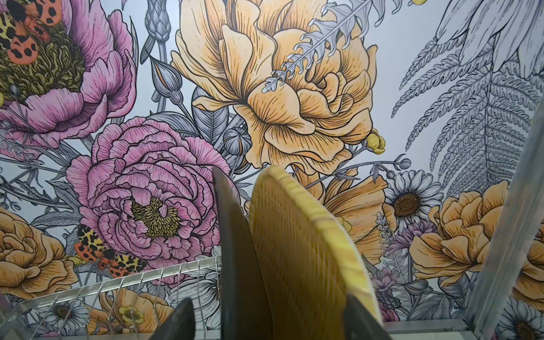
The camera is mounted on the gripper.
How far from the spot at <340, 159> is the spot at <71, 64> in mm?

472 millimeters

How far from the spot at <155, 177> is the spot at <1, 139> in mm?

271 millimeters

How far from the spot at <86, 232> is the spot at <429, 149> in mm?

687 millimeters

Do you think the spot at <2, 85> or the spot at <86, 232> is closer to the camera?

The spot at <2, 85>

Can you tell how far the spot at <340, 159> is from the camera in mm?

435 millimeters

